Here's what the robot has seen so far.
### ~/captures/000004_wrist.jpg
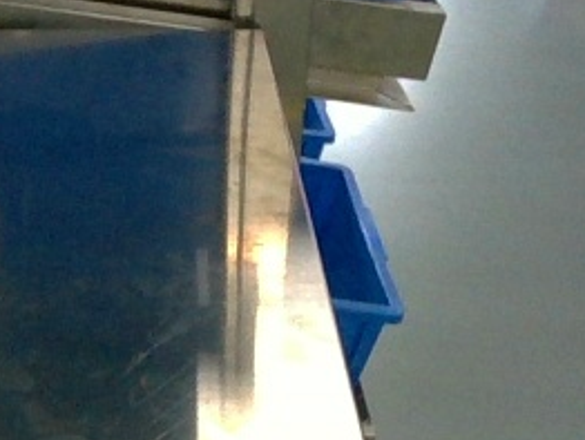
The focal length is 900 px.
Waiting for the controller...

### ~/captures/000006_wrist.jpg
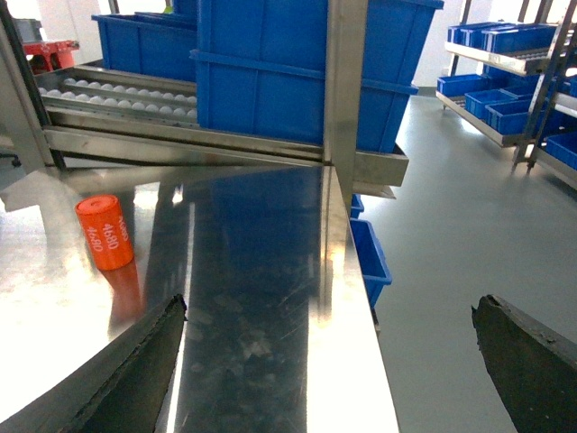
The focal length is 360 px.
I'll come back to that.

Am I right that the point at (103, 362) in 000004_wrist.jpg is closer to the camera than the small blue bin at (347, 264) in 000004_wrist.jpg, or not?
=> Yes
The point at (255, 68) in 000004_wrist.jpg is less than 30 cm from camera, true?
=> No
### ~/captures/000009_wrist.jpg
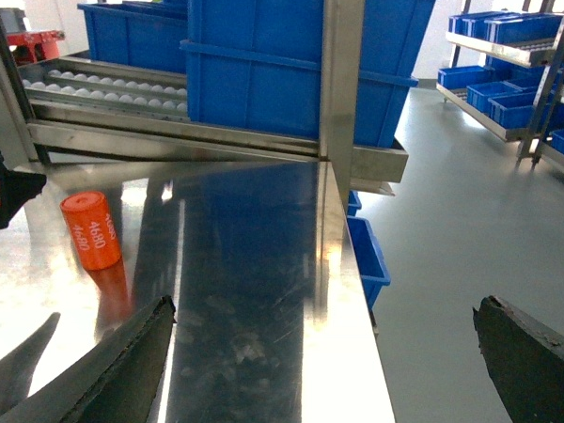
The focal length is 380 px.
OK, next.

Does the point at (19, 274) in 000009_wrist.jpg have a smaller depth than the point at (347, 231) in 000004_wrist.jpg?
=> Yes
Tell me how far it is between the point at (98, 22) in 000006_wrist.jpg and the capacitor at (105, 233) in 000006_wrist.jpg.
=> 98.4 cm
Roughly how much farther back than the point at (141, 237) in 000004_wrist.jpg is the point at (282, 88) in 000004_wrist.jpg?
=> 30.1 cm
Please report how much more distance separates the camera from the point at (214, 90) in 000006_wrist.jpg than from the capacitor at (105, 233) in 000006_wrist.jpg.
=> 36.0 cm
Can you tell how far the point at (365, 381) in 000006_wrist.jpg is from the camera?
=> 31.6 cm
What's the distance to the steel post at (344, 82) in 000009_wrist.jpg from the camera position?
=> 68.2 cm
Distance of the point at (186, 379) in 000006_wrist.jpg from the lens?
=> 31.7 cm
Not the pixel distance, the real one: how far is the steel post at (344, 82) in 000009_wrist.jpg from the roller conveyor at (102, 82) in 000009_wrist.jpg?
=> 75.6 cm
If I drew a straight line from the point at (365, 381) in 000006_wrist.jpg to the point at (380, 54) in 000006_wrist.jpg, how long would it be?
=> 64.2 cm
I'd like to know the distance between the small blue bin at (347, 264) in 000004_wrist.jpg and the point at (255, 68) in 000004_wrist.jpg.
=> 61.2 cm
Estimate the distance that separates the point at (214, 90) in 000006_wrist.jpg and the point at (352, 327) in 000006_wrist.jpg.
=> 61.7 cm
